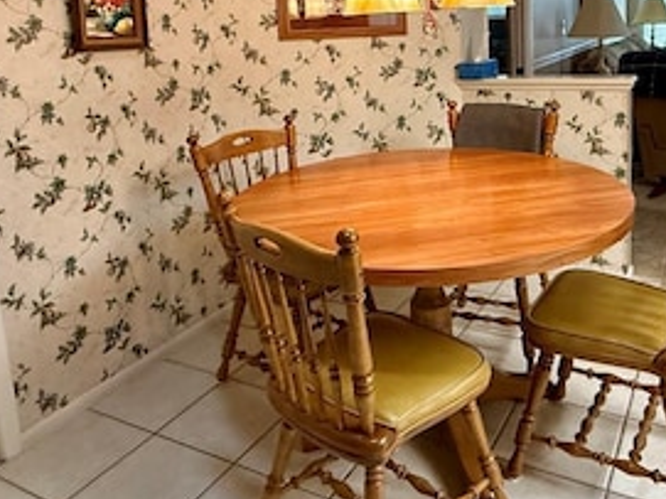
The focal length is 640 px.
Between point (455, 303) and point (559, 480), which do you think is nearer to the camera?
point (559, 480)

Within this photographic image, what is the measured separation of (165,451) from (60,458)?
32 centimetres

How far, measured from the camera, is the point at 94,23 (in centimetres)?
217

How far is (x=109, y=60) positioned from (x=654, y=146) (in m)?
3.45

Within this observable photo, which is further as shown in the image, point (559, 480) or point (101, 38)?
point (101, 38)

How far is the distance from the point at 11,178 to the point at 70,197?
0.22 metres

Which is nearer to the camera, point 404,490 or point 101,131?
point 404,490

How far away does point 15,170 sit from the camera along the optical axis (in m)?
2.07

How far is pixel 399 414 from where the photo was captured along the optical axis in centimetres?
142

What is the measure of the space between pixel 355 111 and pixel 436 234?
59.8 inches

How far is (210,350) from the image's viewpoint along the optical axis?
2.72 metres

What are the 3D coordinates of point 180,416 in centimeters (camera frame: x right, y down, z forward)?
(-48, 51, 234)

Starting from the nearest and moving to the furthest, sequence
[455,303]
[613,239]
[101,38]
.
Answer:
[613,239], [101,38], [455,303]

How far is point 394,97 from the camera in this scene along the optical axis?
2.95m

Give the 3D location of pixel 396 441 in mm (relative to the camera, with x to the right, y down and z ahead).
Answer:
(141, 368, 1400)

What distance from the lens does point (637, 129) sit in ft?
13.4

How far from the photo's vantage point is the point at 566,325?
167cm

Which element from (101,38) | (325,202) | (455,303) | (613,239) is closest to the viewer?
(613,239)

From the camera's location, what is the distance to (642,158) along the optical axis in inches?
166

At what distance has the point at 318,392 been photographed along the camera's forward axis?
1424 mm

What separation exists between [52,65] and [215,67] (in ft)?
2.29

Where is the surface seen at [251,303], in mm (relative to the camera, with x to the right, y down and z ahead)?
(-163, 97, 1445)

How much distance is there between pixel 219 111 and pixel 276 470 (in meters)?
1.53
